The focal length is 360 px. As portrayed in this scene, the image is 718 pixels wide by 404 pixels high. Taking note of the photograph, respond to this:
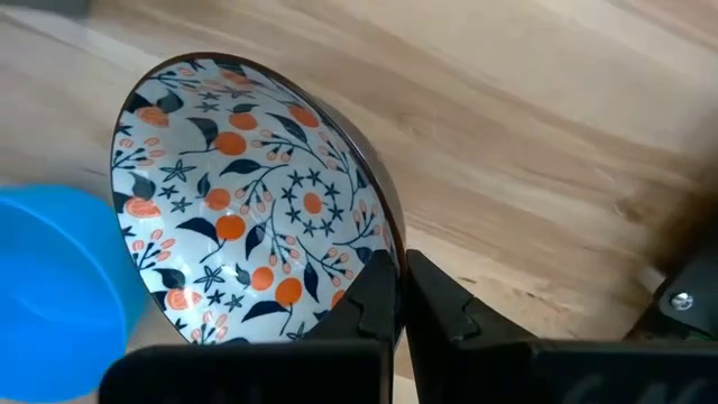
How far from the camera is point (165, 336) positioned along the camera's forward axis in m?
0.235

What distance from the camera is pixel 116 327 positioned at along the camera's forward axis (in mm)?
231

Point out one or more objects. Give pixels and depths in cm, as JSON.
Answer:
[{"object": "floral mini bowl", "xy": [241, 219], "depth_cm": 16.2}]

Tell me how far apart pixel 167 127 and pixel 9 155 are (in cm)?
13.1

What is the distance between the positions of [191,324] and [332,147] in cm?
9.7

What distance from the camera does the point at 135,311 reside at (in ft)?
0.597

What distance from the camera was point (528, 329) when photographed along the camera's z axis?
0.222 meters

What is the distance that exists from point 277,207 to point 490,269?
0.418 ft

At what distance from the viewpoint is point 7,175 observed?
0.204 meters

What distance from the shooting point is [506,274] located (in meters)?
0.210

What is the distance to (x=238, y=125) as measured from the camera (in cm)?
14.4

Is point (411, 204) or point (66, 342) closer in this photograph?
point (411, 204)

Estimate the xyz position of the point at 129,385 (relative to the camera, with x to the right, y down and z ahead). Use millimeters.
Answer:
(-23, 18, 36)

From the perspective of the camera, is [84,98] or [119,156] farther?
[84,98]

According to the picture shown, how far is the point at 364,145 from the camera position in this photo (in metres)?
0.188

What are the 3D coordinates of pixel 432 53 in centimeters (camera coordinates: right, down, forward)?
(3.3, -7.1, 17.2)

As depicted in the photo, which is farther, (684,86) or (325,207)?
(684,86)

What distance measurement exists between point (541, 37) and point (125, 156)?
0.622 feet
